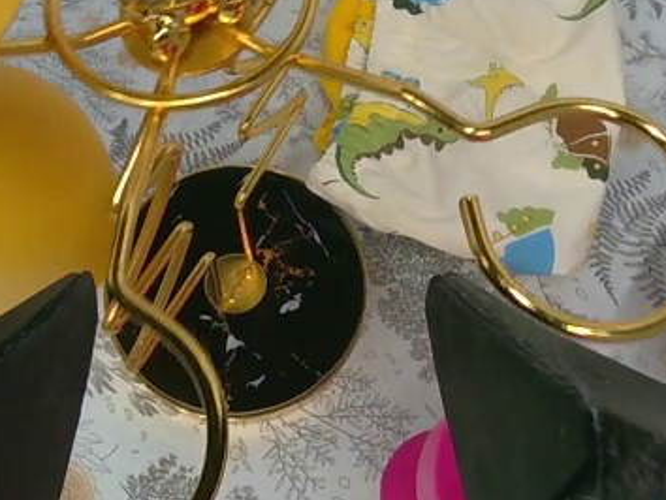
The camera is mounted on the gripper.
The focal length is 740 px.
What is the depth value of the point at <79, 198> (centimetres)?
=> 23.3 cm or so.
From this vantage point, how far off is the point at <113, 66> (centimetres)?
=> It's 49.5 cm away.
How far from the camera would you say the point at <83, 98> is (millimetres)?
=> 484 mm or so.
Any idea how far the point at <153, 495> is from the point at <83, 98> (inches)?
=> Around 10.2 in, point to point.
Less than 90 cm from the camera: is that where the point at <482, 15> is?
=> yes
